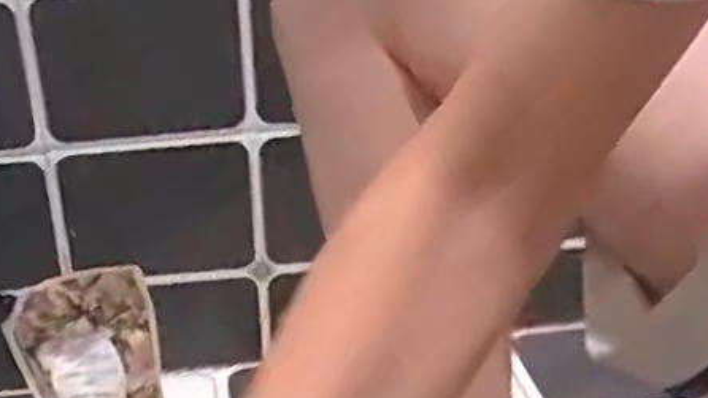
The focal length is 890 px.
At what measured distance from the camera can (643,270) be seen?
46.3 centimetres

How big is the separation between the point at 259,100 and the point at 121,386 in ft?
0.959

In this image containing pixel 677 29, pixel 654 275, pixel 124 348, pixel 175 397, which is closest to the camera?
pixel 677 29

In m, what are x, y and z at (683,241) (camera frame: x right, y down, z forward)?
(0.155, 0.022, 0.459)

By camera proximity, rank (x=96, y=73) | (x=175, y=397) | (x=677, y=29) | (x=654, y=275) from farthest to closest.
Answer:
(x=175, y=397)
(x=96, y=73)
(x=654, y=275)
(x=677, y=29)

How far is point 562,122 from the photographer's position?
0.351 m

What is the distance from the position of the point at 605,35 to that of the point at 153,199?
1.932 ft

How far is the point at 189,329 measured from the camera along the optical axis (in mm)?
1174

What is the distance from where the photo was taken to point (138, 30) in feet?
2.703

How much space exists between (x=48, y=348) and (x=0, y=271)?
0.184 meters

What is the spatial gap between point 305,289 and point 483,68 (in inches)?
4.35

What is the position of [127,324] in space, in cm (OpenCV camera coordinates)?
(-19.2, 10.7, 73.8)

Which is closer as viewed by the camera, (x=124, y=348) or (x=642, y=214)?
(x=642, y=214)

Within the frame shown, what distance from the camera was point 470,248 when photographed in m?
0.357

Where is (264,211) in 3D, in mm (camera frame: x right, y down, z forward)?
(-89, 13, 879)

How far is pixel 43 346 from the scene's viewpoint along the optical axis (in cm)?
73.9

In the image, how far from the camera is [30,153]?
2.674ft

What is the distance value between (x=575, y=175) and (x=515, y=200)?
0.025 meters

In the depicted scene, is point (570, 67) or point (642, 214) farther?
point (642, 214)

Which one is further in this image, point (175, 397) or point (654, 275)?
point (175, 397)

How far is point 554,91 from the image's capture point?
34.6 cm

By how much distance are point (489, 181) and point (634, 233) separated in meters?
0.143

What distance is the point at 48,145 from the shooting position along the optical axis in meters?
0.819
